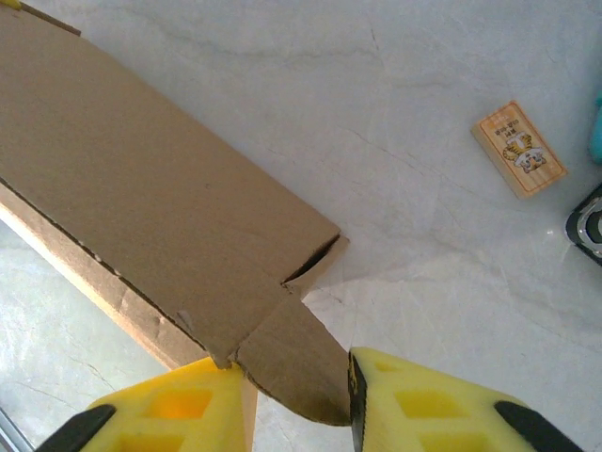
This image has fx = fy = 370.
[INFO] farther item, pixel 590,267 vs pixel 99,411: pixel 590,267
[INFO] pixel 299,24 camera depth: 11.3 in
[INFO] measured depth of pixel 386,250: 10.6 in
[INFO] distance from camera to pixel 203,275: 4.4 in
